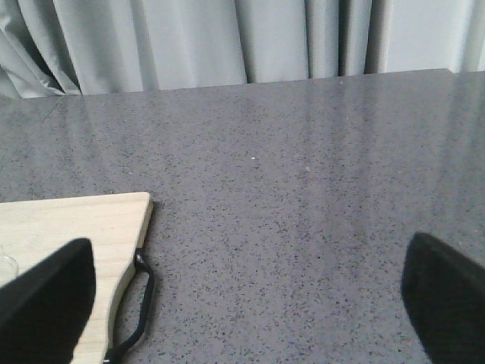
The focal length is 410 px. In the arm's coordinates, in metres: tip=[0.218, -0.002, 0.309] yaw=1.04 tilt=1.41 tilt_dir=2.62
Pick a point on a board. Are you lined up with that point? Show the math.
Board: at (59, 229)
Going straight down, the gripper lands: below the picture
Error right in the picture ~ -0.207 m
Error up in the picture ~ 0.234 m
Picture right, in the arm's axes = (cos(yaw), sin(yaw)) = (cos(1.04), sin(1.04)) = (0.506, 0.862)
Picture up, in the arm's axes = (-sin(yaw), cos(yaw)) = (-0.862, 0.506)
Move = error right * picture right + error up * picture up = -0.207 * (0.506, 0.862) + 0.234 * (-0.862, 0.506) = (-0.306, -0.060) m
Target = tip + move = (0.218, -0.002) + (-0.306, -0.060) = (-0.088, -0.062) m
Distance to move = sqrt((-0.306)**2 + (-0.060)**2) = 0.312 m
Lined up (within 0.02 m)? 0.312 >= 0.02, so no
